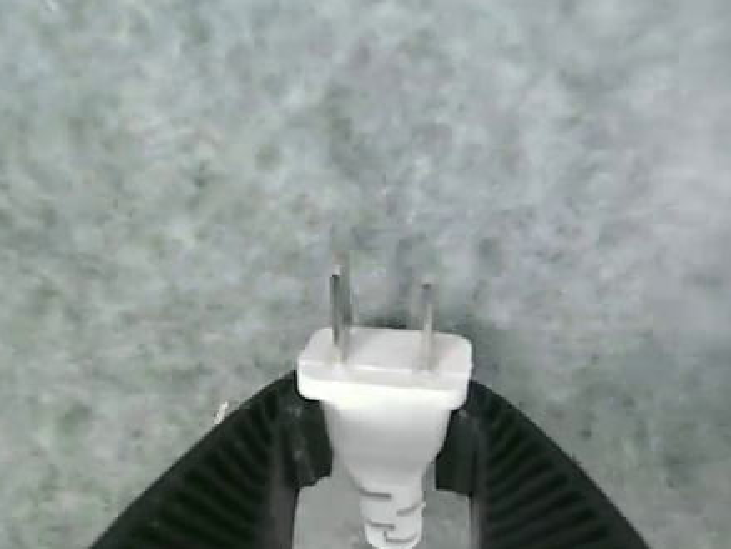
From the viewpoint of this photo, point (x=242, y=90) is eleven centimetres away.
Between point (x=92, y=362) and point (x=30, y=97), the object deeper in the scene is point (x=92, y=362).
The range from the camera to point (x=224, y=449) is ten centimetres.
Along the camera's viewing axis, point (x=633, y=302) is twelve centimetres out.
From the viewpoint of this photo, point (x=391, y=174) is eleven centimetres away.
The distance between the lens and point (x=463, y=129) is eleven centimetres.
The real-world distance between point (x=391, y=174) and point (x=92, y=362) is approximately six centimetres.
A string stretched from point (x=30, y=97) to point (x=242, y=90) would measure three centimetres.
